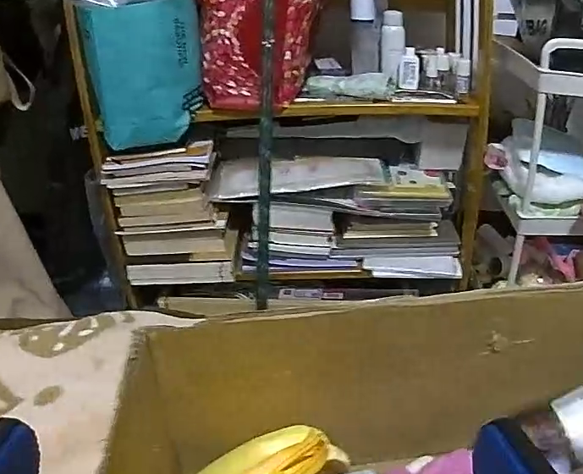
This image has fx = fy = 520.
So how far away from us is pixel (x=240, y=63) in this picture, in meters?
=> 0.798
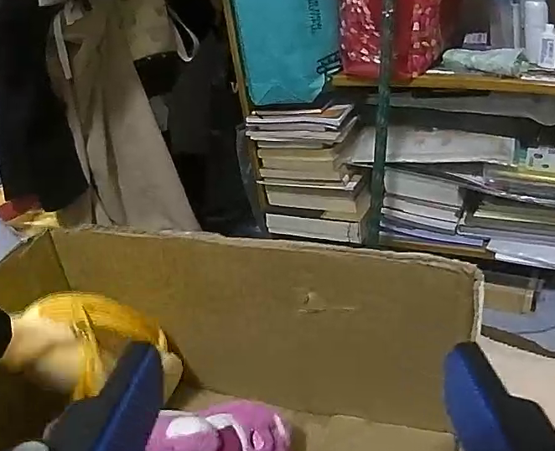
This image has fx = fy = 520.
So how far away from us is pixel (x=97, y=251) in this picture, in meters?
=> 0.280
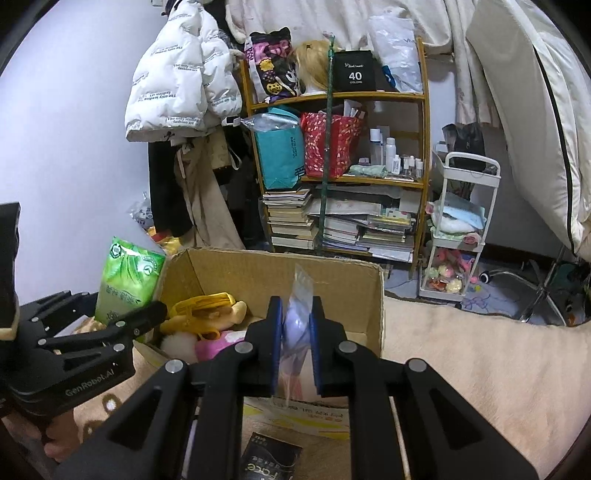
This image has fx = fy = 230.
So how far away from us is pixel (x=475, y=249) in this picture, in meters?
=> 0.573
